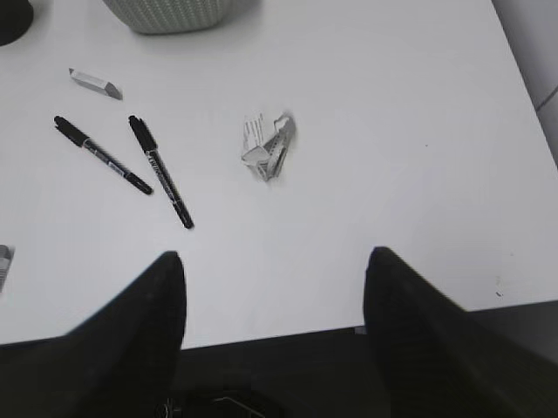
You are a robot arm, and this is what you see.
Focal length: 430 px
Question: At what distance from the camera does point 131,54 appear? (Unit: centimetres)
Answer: approximately 48.2 centimetres

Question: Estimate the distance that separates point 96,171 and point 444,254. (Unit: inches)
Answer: approximately 13.5 inches

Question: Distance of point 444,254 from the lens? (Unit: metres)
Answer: approximately 0.382 metres

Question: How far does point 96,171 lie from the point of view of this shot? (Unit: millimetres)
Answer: approximately 434 millimetres

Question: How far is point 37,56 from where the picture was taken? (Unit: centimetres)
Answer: approximately 49.1 centimetres

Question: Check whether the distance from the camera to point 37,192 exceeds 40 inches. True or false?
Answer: false

